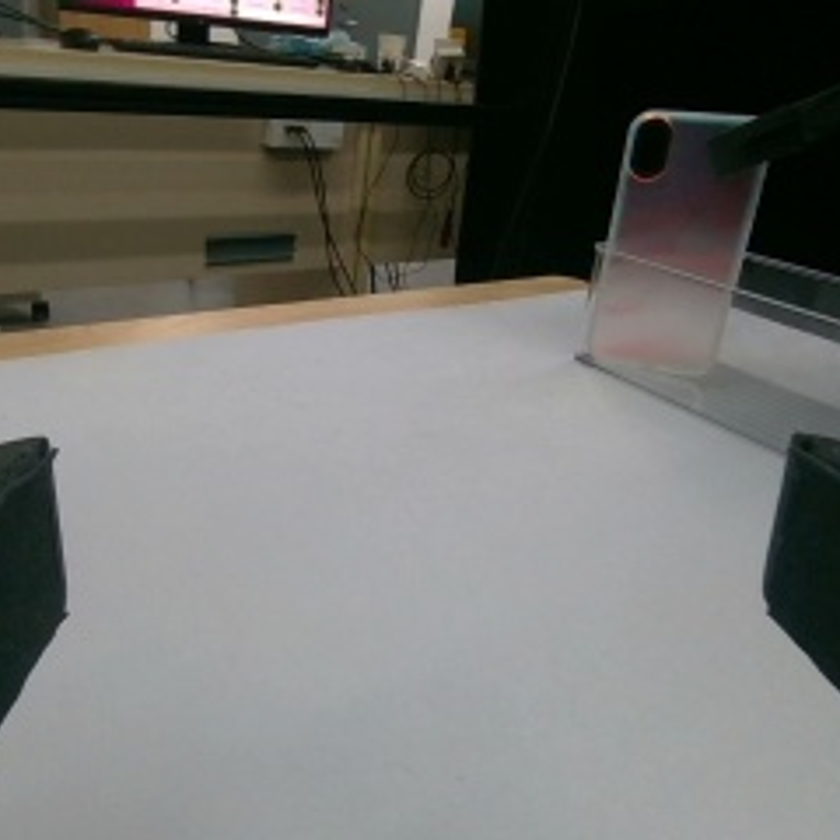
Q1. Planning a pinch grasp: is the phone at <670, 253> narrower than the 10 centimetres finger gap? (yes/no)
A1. Yes.

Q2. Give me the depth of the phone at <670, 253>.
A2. Close to 0.445 metres.

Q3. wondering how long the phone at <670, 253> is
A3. Around 0.143 metres, longest side.

